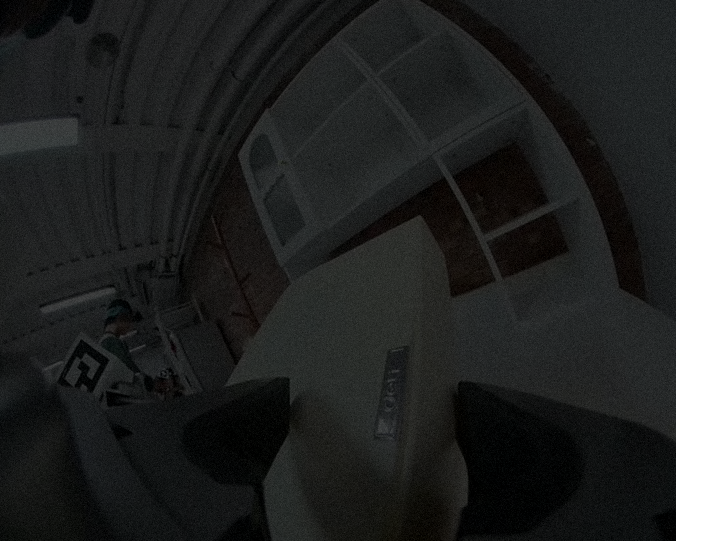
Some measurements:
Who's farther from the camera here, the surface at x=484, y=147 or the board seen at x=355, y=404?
surface at x=484, y=147
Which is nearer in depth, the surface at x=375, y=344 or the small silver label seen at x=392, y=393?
small silver label seen at x=392, y=393
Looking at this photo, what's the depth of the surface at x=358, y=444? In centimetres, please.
5.6
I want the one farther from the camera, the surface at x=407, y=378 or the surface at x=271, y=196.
surface at x=271, y=196
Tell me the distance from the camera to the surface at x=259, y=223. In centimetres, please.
149.2
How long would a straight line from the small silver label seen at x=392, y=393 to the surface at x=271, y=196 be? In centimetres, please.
91.7
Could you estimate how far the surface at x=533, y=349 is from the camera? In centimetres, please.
29.0
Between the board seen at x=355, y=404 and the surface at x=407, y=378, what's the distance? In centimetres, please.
2.4
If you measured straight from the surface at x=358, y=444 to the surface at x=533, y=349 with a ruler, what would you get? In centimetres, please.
48.0
